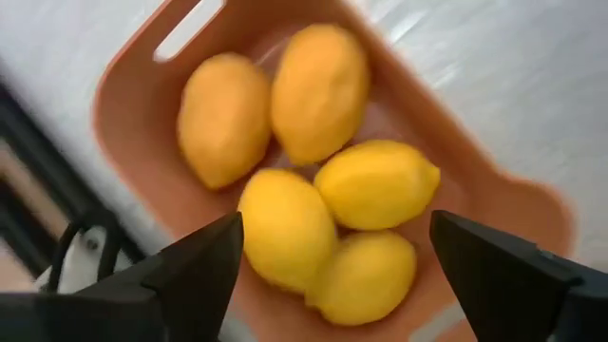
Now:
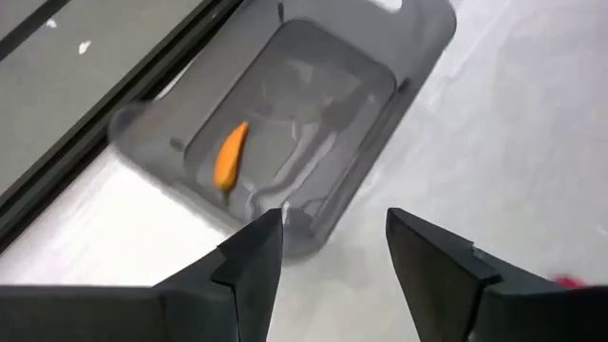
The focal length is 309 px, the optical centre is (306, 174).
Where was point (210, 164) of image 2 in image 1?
out of view
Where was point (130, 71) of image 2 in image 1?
out of view
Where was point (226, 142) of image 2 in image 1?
out of view
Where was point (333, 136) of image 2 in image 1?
out of view
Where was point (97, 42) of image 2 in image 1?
out of view
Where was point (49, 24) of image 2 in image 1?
out of view
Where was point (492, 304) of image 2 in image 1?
on the gripper
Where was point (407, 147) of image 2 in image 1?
out of view
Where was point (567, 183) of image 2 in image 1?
out of view
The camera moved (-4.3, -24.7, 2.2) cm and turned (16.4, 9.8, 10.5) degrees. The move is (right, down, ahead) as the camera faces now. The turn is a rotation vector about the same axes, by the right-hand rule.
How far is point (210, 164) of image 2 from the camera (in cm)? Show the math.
In image 1: out of view, so can't triangulate
Estimated depth ~ 24.4 cm
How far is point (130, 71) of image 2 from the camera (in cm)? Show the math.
In image 1: out of view, so can't triangulate
Estimated depth ~ 24.6 cm
